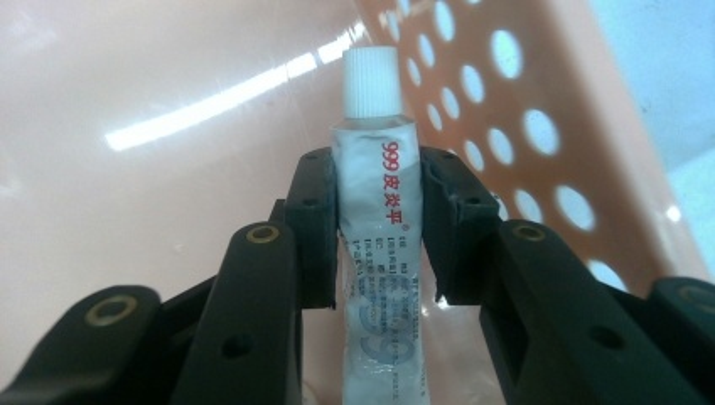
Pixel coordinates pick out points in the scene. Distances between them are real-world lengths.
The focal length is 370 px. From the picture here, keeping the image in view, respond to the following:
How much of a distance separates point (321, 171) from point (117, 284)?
0.310 ft

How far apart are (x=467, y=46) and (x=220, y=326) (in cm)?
7.0

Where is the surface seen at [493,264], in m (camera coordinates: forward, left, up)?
(0.076, -0.028, -0.013)

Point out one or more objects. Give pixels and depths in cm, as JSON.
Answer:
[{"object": "white ointment tube", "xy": [375, 211], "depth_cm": 9.1}]

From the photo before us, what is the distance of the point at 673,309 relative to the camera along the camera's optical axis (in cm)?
6.0

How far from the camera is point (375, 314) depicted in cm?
10.0

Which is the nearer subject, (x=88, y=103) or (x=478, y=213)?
(x=478, y=213)

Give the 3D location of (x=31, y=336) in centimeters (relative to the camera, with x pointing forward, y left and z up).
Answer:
(13.1, 11.8, -4.8)

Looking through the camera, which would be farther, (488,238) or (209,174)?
(209,174)

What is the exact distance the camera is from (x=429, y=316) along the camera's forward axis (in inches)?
5.30

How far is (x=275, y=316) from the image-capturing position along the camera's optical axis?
5.6 centimetres

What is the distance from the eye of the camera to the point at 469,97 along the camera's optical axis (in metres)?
0.09

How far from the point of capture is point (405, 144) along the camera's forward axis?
85mm

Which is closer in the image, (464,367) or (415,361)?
(415,361)

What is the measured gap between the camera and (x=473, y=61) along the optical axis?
0.08 meters

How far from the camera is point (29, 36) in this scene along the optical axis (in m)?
0.13

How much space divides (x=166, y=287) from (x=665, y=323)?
14.0 centimetres

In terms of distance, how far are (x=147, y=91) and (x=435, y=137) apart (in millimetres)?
102
